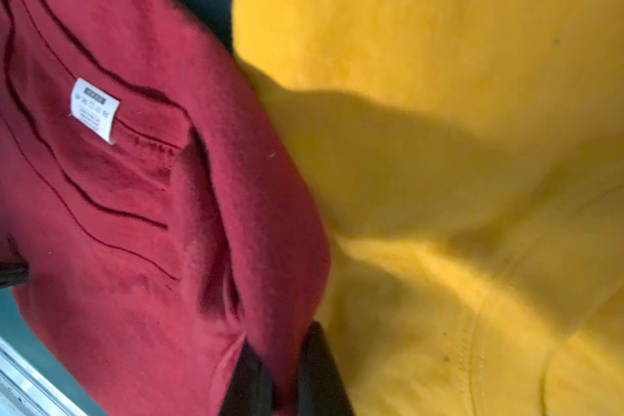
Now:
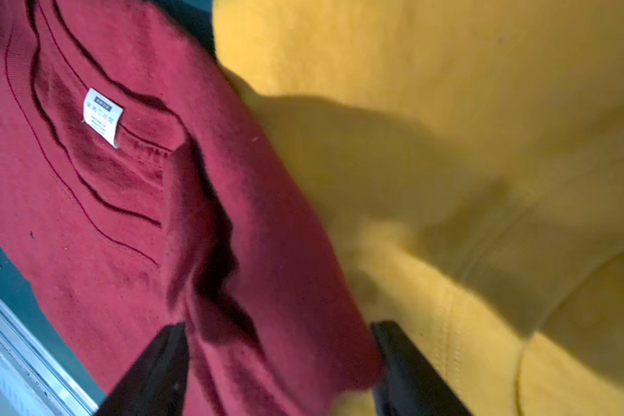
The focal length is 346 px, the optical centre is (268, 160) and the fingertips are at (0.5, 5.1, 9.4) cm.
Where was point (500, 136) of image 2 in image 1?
[541, 140]
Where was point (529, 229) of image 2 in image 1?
[571, 232]
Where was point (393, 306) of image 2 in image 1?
[418, 308]
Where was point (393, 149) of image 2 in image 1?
[428, 152]
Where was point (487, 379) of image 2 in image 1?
[513, 376]
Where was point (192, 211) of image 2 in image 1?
[205, 216]
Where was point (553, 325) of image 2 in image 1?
[591, 325]
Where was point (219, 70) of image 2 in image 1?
[236, 64]
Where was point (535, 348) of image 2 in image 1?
[567, 347]
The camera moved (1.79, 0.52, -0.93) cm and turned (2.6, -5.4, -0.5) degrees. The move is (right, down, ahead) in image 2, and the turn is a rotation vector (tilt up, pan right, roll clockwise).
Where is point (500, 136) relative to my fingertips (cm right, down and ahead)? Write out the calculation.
Match in image 1: (541, 140)
Lens distortion: small
With the camera's turn undone = (541, 140) rotated by (-2.6, 5.4, 0.5) degrees = (598, 157)
Parallax in x = 598 - 500 = 98 px
Pixels from centre = 598 - 268 = 330 px
Depth = (focal length × move right - pixels from centre × move ahead) / parallax = (346 × 1.79 - 330 × (-0.93)) / 98 = (619.34 - (-306.9)) / 98 = 926.24 / 98 = 9.5 cm
Right of the camera = (x - centre x) × depth / focal length = (500 - 268) × 9.5 / 346 = 6.4 cm
Down from the camera = (y - centre y) × depth / focal length = (136 - 160) × 9.5 / 346 = -0.7 cm
Offset = (right, down, depth) - fingertips = (6.4, -0.7, 9.5) - (0.5, 5.1, 9.4) = (5.9, -5.8, 0.1) cm
Between the fingers? no
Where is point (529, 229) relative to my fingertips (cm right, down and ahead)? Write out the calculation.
Match in image 1: (571, 232)
Lens distortion: small
With the camera's turn undone = (571, 232) rotated by (-2.6, 5.4, 0.5) degrees = (637, 259)
Parallax in x = 637 - 529 = 108 px
Pixels from centre = 637 - 268 = 369 px
Depth = (focal length × move right - pixels from centre × move ahead) / parallax = (346 × 1.79 - 369 × (-0.93)) / 108 = (619.34 - (-343.17)) / 108 = 962.51 / 108 = 8.9 cm
Right of the camera = (x - centre x) × depth / focal length = (529 - 268) × 8.9 / 346 = 6.7 cm
Down from the camera = (y - centre y) × depth / focal length = (229 - 160) × 8.9 / 346 = 1.8 cm
Offset = (right, down, depth) - fingertips = (6.7, 1.8, 8.9) - (0.5, 5.1, 9.4) = (6.2, -3.3, -0.5) cm
Between the fingers? no
